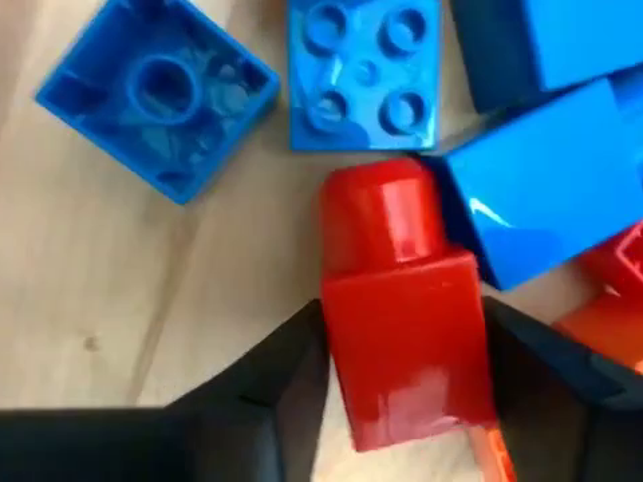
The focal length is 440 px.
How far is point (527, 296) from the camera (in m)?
0.129
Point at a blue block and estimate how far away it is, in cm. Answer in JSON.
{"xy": [557, 181], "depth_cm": 9.2}
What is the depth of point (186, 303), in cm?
11.3
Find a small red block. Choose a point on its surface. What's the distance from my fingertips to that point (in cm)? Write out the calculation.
Where the fingertips would meet: pixel (400, 317), depth ≈ 10.9 cm
Small red block: pixel (405, 322), depth ≈ 8.5 cm
Ahead = object depth − fingertip depth = 8.5 − 10.9 = -2.4 cm
Right of the fingertips ≈ -0.1 cm
Down from the fingertips ≈ -0.3 cm
Total distance = √(ahead² + right² + down²) = √((-2.4)² + (-0.1)² + (-0.3)²) = 2.4 cm
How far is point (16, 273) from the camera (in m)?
0.105
